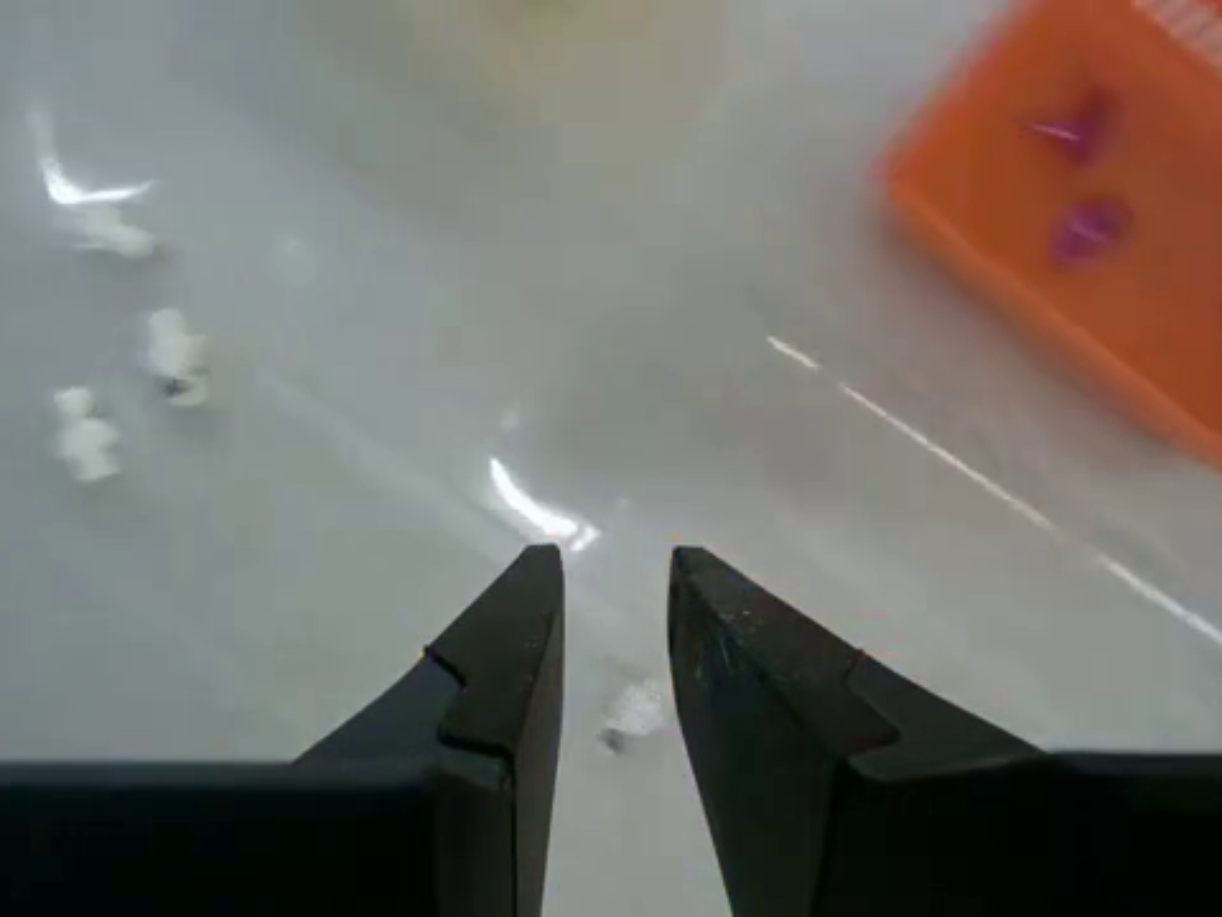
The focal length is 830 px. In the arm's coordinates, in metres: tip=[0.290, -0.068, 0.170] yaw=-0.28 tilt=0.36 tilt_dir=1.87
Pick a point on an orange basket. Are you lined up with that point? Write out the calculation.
Orange basket: pixel (1172, 230)
Spot straight below the gripper: (687, 479)
Offset right in the image ≈ 0.148 m
Offset up in the image ≈ 0.080 m
Image right, in the arm's axes = (cos(yaw), sin(yaw)) = (cos(-0.28), sin(-0.28)) = (0.961, -0.276)
Image up, in the arm's axes = (-sin(yaw), cos(yaw)) = (0.276, 0.961)
Move = offset right × image right + offset up × image up = 0.148 × (0.961, -0.276) + 0.080 × (0.276, 0.961) = (0.164, 0.036) m
New position = tip + move = (0.290, -0.068) + (0.164, 0.036) = (0.454, -0.032) m
Distance to move = √(0.164² + 0.036²) = 0.168 m
Lined up (within 0.02 m)? 0.168 ≥ 0.02, so no
